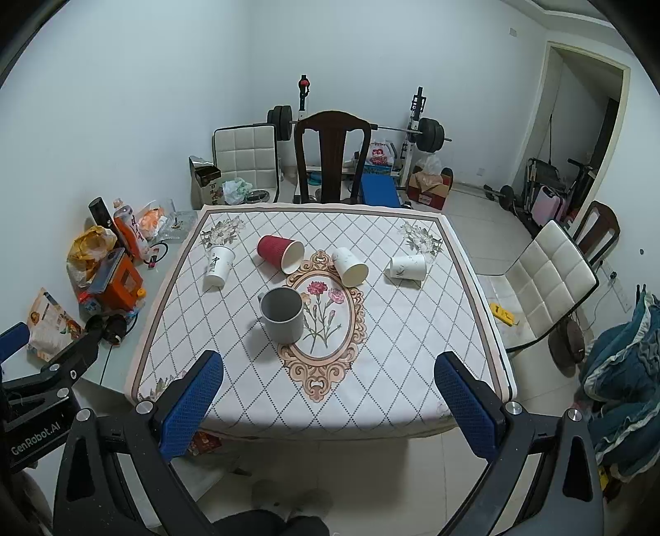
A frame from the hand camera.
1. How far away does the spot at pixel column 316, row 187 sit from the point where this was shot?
about 235.6 centimeters
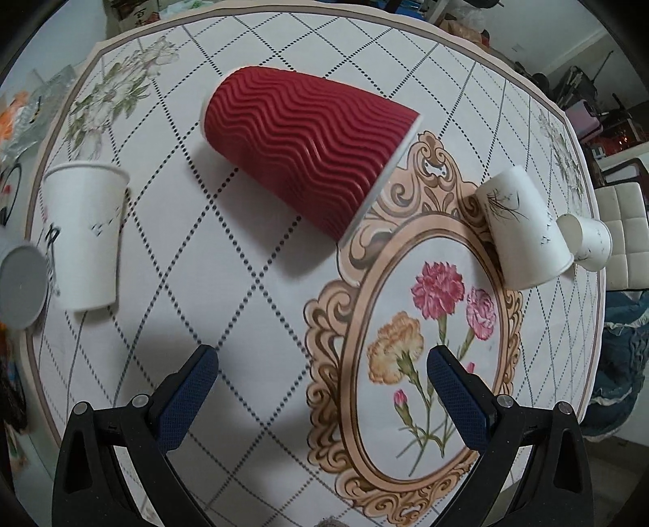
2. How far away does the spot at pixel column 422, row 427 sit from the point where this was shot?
about 17.4 centimeters
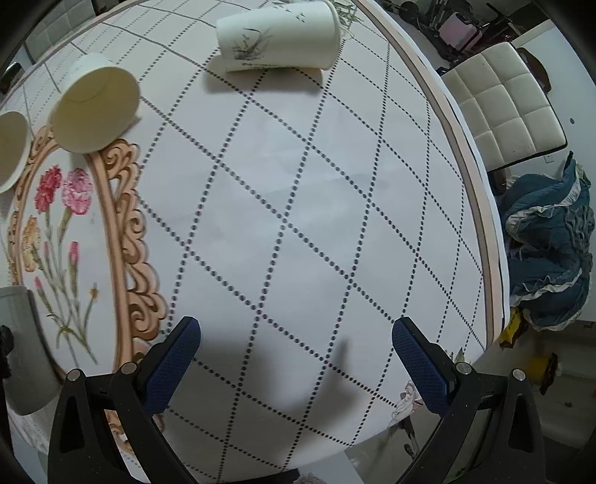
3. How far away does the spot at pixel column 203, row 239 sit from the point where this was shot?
about 14.4 centimeters
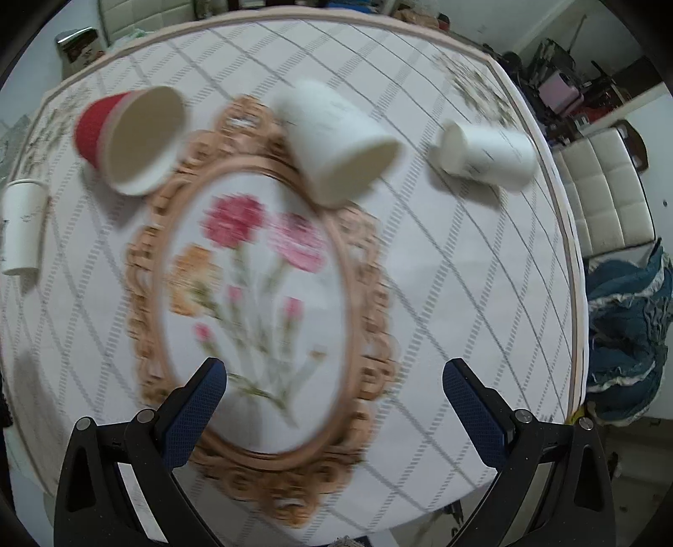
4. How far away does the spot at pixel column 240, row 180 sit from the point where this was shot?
about 19.1 centimeters
